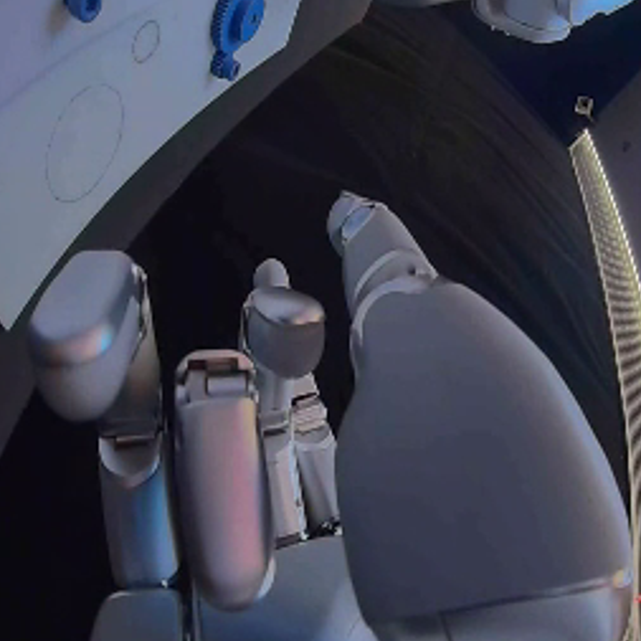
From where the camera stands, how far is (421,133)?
3.608 ft

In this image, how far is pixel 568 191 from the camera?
68.60 inches

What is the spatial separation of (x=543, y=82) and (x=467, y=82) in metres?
1.186

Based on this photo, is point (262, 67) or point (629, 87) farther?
point (629, 87)

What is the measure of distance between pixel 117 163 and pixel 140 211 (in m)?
0.089

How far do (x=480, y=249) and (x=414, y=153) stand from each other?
322 millimetres

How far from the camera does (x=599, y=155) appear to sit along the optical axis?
1851 mm

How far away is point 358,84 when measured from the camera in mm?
1042

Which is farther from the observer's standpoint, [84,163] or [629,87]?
[629,87]

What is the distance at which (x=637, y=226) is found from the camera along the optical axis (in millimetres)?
1339

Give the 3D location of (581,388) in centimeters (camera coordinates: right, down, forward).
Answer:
(90.5, 19.0, 96.1)

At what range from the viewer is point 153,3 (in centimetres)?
15.4

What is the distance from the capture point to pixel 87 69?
145 mm

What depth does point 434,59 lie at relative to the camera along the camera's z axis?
1.527 metres

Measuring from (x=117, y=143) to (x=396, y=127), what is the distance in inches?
39.06

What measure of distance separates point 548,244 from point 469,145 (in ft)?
1.593

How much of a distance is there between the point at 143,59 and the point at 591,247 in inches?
86.17

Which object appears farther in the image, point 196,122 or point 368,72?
point 368,72

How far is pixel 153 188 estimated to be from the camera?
1.010 ft

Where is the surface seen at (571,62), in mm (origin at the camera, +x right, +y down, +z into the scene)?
(1913, -1678, 1940)

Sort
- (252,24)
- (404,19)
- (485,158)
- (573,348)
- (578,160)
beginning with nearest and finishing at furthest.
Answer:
1. (252,24)
2. (573,348)
3. (485,158)
4. (404,19)
5. (578,160)

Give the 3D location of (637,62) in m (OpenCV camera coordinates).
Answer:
(2.390, -1.675, 1.634)

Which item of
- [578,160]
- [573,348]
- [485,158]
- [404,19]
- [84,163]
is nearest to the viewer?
[84,163]
